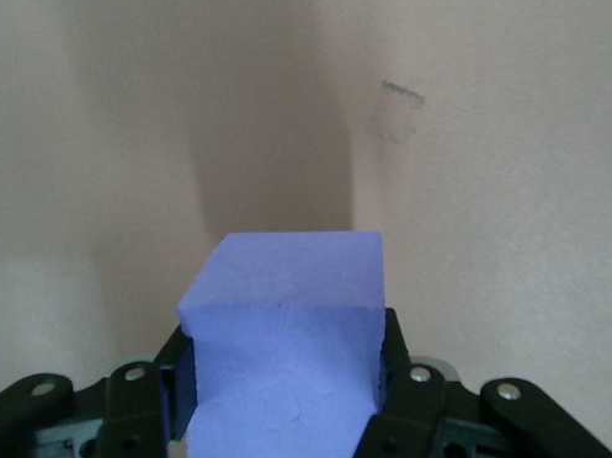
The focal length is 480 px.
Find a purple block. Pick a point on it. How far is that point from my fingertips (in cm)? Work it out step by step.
Where the fingertips would meet: pixel (291, 349), depth ≈ 16.4 cm
Purple block: pixel (283, 310), depth ≈ 13.0 cm
Ahead = object depth − fingertip depth = 13.0 − 16.4 = -3.4 cm
Right of the fingertips ≈ 0.0 cm
Down from the fingertips ≈ -2.4 cm
Distance = √(ahead² + right² + down²) = √((-3.4)² + 0.0² + (-2.4)²) = 4.2 cm
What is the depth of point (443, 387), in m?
0.111
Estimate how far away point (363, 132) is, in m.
0.219
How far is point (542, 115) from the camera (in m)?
0.205
